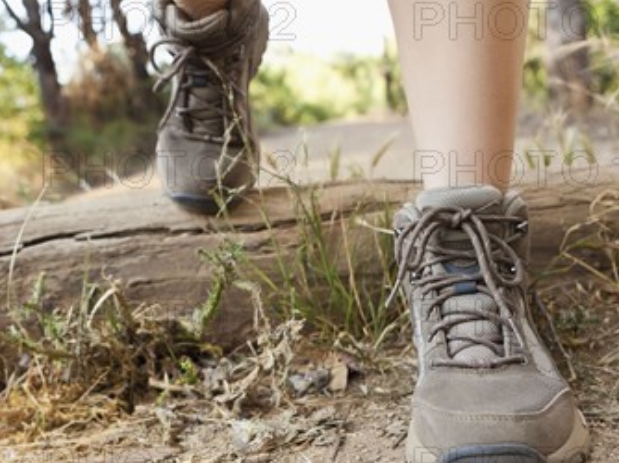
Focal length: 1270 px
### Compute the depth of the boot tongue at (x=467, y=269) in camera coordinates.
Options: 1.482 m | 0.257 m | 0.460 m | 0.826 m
0.826 m

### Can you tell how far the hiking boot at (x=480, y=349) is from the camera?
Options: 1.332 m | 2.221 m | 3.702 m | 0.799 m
0.799 m

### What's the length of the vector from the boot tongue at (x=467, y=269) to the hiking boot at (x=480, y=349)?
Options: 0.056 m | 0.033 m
0.056 m

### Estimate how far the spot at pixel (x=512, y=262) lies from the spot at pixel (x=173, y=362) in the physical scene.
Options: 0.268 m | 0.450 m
0.268 m

